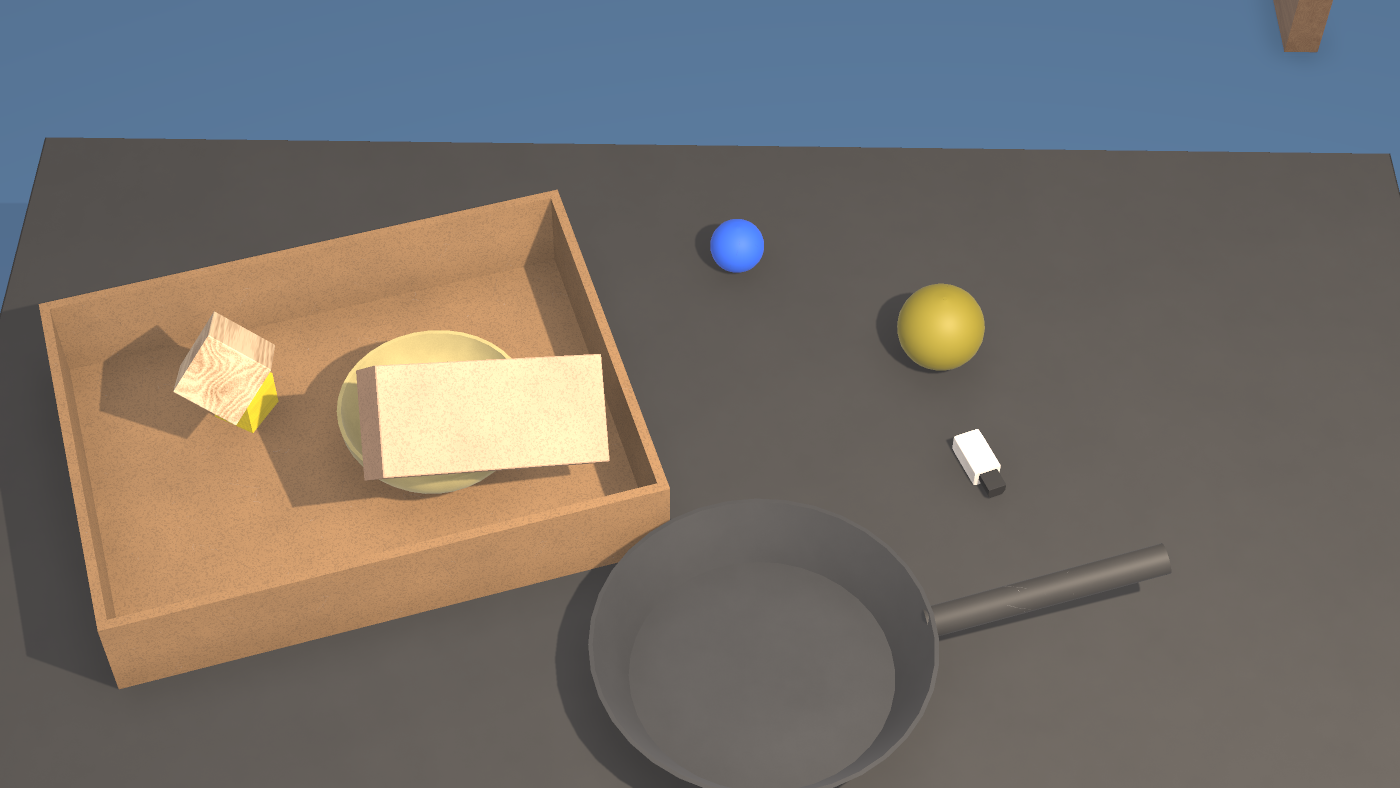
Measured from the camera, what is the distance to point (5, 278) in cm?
298.6

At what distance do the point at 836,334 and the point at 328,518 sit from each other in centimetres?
41.9

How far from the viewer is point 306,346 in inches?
70.31

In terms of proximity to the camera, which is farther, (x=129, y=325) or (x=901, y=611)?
(x=129, y=325)

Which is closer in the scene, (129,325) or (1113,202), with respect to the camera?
(129,325)

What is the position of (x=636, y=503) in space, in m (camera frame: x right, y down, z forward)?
(-0.045, 0.077, 1.618)

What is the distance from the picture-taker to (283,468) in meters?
1.71

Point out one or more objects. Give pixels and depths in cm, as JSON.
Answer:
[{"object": "ball", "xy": [737, 245], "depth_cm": 180.8}, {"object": "box", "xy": [481, 415], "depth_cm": 160.9}]

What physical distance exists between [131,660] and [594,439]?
35.5 cm

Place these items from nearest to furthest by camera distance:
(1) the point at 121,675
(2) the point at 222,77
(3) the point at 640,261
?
(1) the point at 121,675 → (3) the point at 640,261 → (2) the point at 222,77

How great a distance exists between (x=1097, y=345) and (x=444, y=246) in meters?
0.52

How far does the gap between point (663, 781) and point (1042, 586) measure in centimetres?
29.3

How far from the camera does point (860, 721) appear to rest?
1.58m

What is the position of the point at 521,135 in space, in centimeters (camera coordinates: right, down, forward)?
(-24.4, -35.4, 315.4)

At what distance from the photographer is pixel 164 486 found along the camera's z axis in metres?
1.70

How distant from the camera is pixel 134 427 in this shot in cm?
173.6

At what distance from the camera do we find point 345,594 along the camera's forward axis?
159.4cm

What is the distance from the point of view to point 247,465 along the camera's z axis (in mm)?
1715
